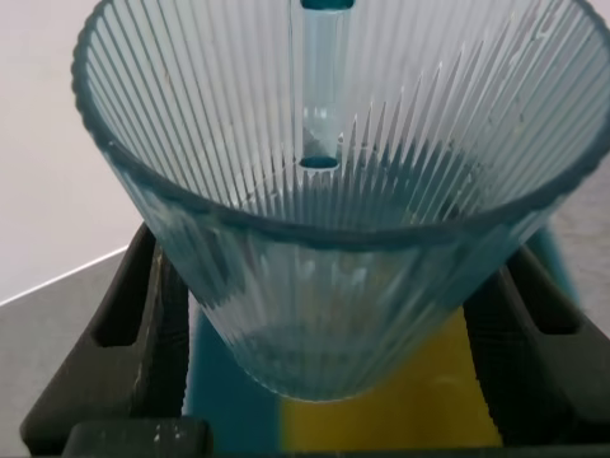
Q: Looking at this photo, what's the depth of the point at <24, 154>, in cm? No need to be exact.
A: It's about 36 centimeters away.
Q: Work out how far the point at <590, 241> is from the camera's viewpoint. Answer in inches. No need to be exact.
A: It's roughly 11 inches from the lens.
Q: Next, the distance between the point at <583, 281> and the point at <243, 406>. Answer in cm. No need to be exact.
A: They're about 23 centimeters apart.
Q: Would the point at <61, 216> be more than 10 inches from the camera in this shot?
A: Yes
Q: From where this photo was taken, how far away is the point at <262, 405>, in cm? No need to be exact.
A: It's about 28 centimeters away.
